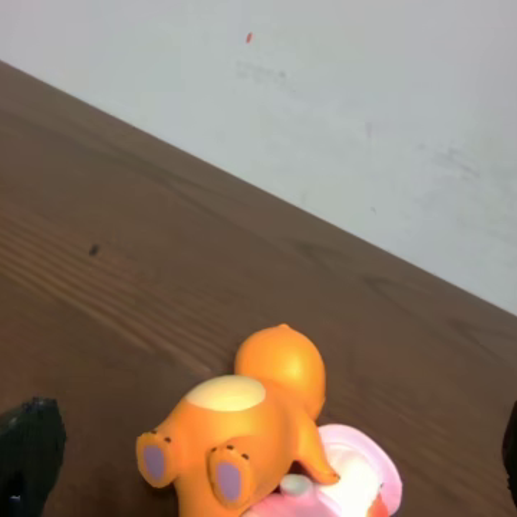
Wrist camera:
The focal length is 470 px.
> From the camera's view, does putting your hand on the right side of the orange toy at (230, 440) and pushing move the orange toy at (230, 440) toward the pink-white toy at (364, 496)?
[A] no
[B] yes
A
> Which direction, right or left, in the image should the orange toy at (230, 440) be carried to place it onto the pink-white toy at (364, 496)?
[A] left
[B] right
B
